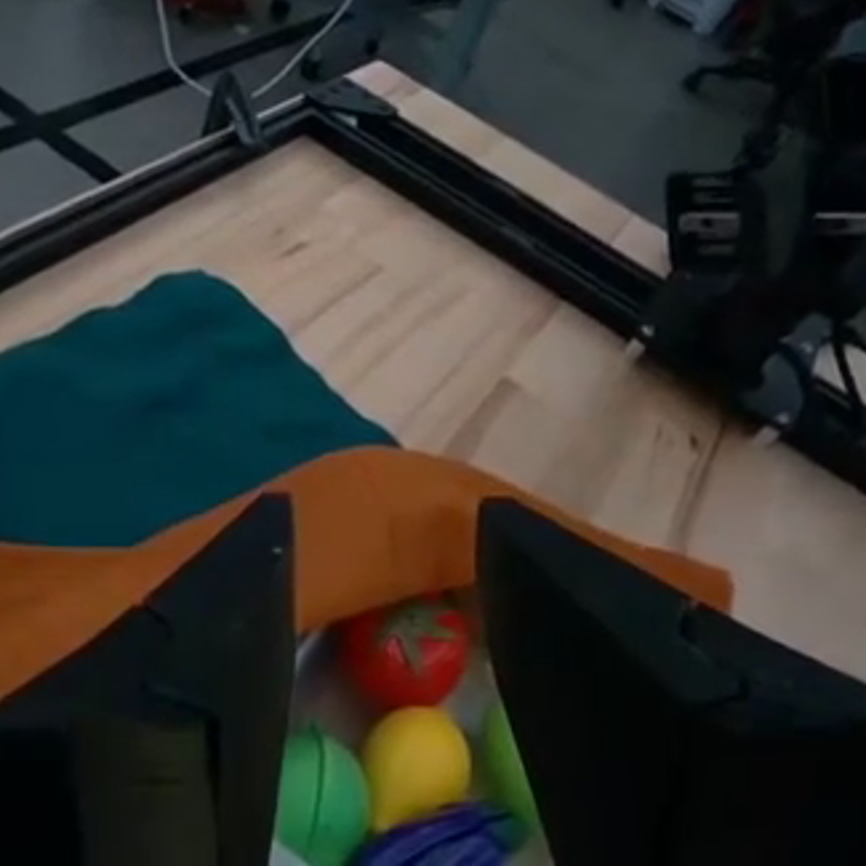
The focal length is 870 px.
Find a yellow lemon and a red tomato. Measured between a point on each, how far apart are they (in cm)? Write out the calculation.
Yellow lemon: pixel (414, 747), depth ~ 33.4 cm
Red tomato: pixel (401, 640), depth ~ 35.7 cm
Offset across the image ~ 3.5 cm
Depth offset = 35.7 - 33.4 = 2.3 cm
Total distance = sqrt(offset across the image**2 + depth offset**2) = sqrt(3.5**2 + 2.3**2) = 4.2 cm
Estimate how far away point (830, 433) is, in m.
0.60
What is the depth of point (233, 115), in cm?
65.2
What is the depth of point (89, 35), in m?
2.47
